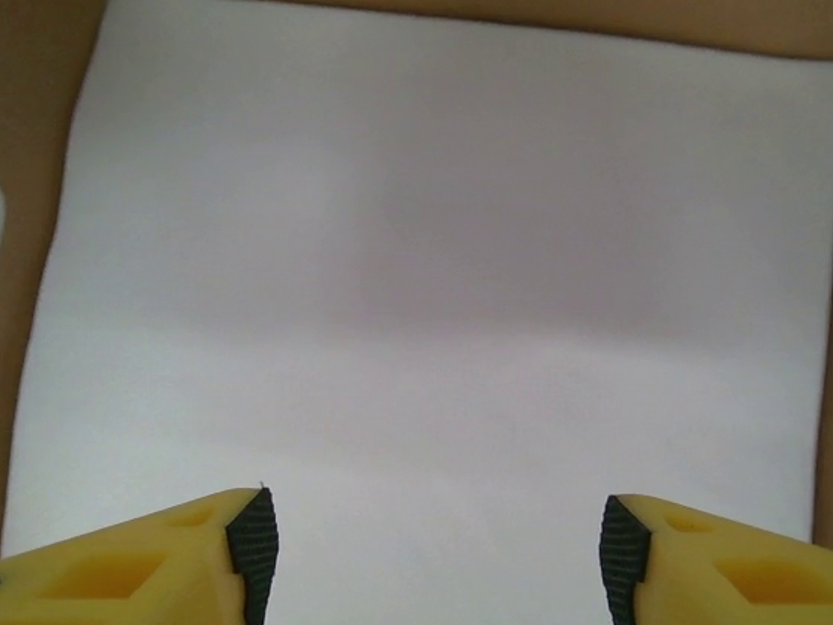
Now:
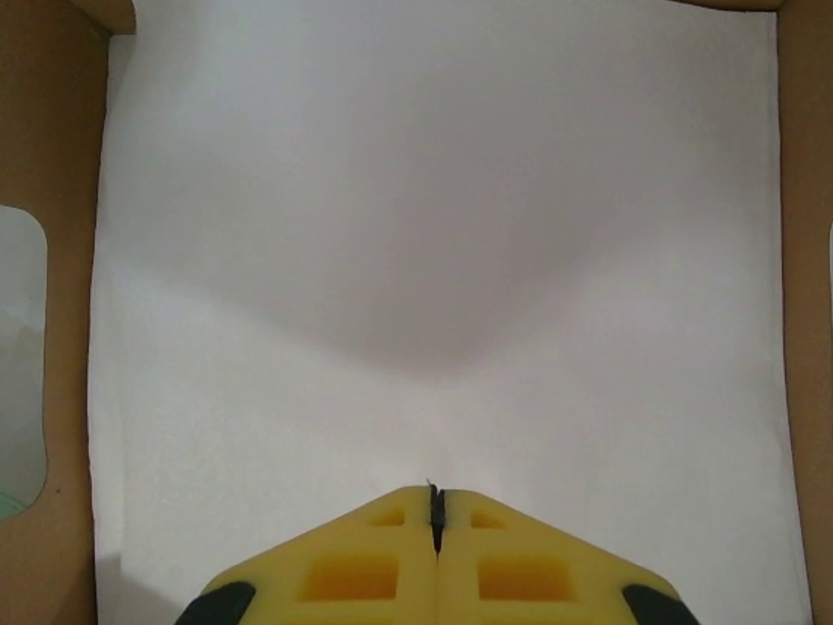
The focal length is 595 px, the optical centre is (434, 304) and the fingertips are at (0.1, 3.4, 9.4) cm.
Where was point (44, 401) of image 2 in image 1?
out of view
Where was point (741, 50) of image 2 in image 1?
[808, 107]
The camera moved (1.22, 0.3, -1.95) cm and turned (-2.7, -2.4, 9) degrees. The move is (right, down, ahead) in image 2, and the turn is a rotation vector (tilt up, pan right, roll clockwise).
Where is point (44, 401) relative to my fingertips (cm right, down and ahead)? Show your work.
Match in image 1: out of view, so can't triangulate
Depth by eye ~ 16.7 cm
Right of the camera ~ -11.1 cm
Down from the camera ~ 2.8 cm
From the fingertips = (right, down, depth) - fingertips = (-11.1, 2.8, 16.7) - (0.1, 3.4, 9.4) = (-11.2, -0.6, 7.3) cm
Would the fingertips close on that exact spot? no
